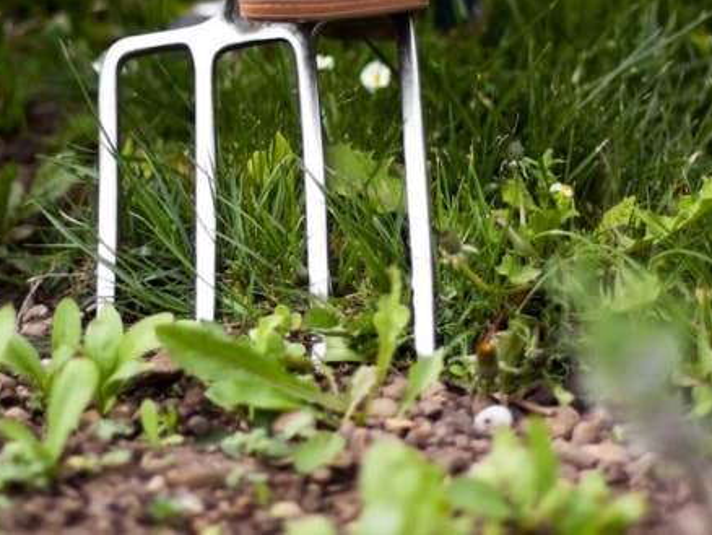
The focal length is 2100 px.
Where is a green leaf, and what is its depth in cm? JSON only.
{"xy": [239, 369], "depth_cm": 112.5}
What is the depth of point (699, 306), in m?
1.156
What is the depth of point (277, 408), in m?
1.128
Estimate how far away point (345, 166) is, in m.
1.305
